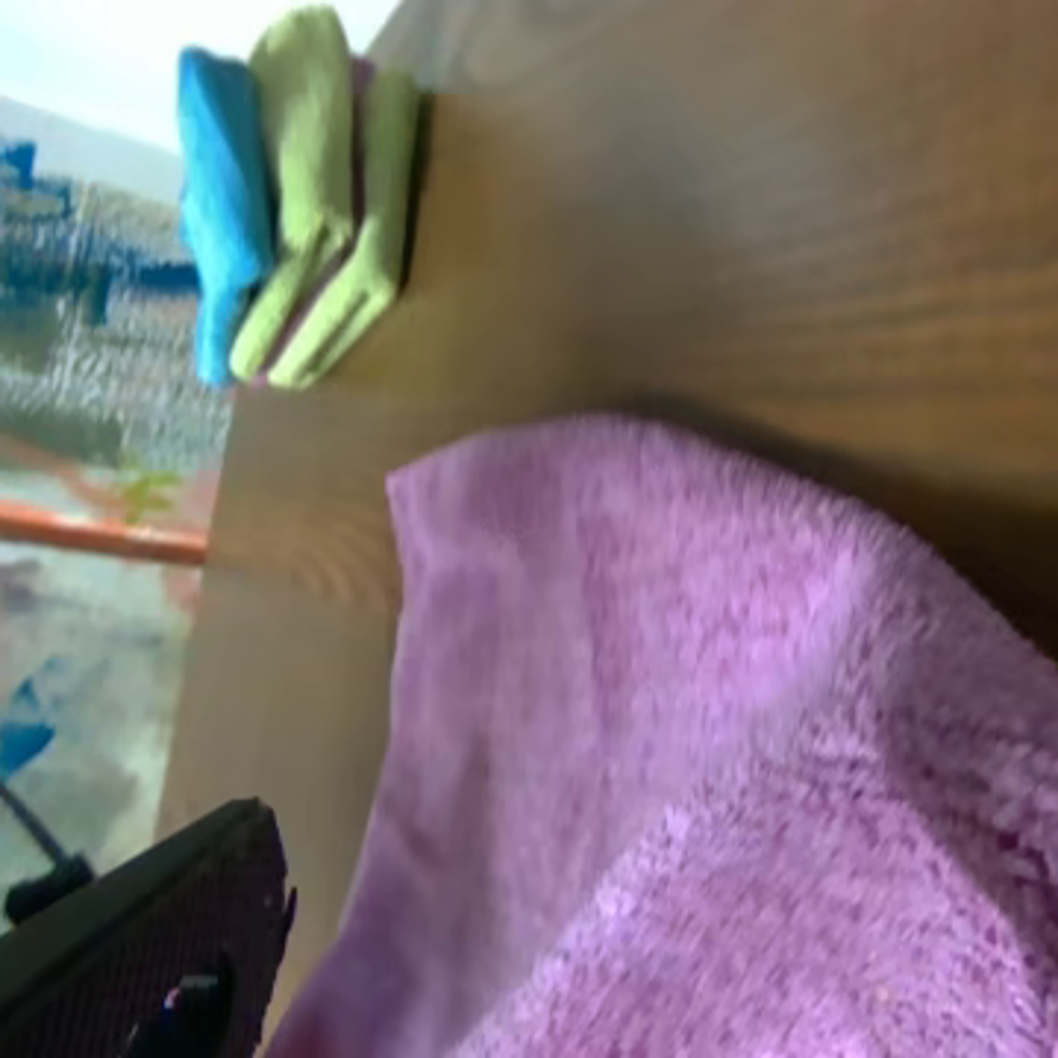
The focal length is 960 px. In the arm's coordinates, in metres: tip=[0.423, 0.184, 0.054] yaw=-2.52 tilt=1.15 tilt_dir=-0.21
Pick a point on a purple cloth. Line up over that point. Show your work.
Purple cloth: pixel (906, 806)
Going straight down, the gripper lands at: (899, 869)
Gap right in the image: about 0.002 m
Gap up in the image: about 0.007 m
Image right, in the arm's axes = (cos(yaw), sin(yaw)) = (cos(-2.52), sin(-2.52)) = (-0.813, -0.582)
Image up, in the arm's axes = (-sin(yaw), cos(yaw)) = (0.582, -0.813)
Move = gap right * image right + gap up * image up = 0.002 * (-0.813, -0.582) + 0.007 * (0.582, -0.813) = (0.002, -0.007) m
New position = tip + move = (0.423, 0.184) + (0.002, -0.007) = (0.425, 0.177) m
Length of the move = sqrt(0.002^2 + (-0.007)^2) = 0.007 m
Already lined up (within 0.02 m)? 0.007 < 0.02, so yes
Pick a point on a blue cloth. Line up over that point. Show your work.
Blue cloth: pixel (227, 221)
Going straight down, the gripper lands at: (899, 869)
Gap right in the image: about -0.346 m
Gap up in the image: about 0.274 m
Image right, in the arm's axes = (cos(yaw), sin(yaw)) = (cos(-2.52), sin(-2.52)) = (-0.813, -0.582)
Image up, in the arm's axes = (-sin(yaw), cos(yaw)) = (0.582, -0.813)
Move = gap right * image right + gap up * image up = -0.346 * (-0.813, -0.582) + 0.274 * (0.582, -0.813) = (0.441, -0.021) m
New position = tip + move = (0.423, 0.184) + (0.441, -0.021) = (0.864, 0.163) m
Length of the move = sqrt(0.441^2 + (-0.021)^2) = 0.441 m
Already lined up (within 0.02 m)? 0.441 >= 0.02, so no
